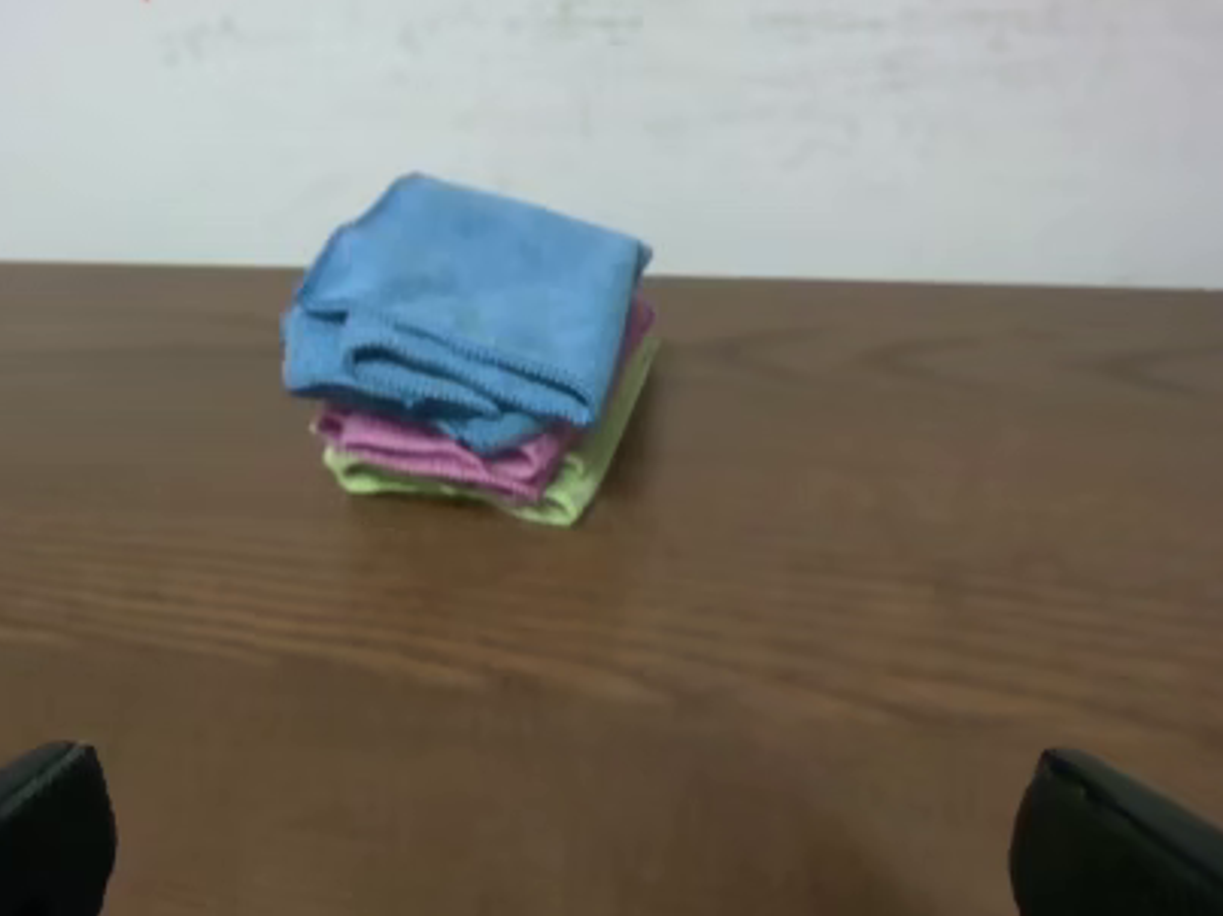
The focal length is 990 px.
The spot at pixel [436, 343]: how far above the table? 8.4 centimetres
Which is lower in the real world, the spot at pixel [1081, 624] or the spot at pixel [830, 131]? the spot at pixel [1081, 624]
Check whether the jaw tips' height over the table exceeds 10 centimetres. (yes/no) yes
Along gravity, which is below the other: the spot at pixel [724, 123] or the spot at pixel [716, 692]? the spot at pixel [716, 692]
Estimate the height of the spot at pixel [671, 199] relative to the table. 3.4 centimetres
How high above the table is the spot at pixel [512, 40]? 13.3 centimetres
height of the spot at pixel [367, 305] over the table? 9.5 centimetres
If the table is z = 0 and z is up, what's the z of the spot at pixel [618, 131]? 7.8 centimetres
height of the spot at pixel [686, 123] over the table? 8.3 centimetres
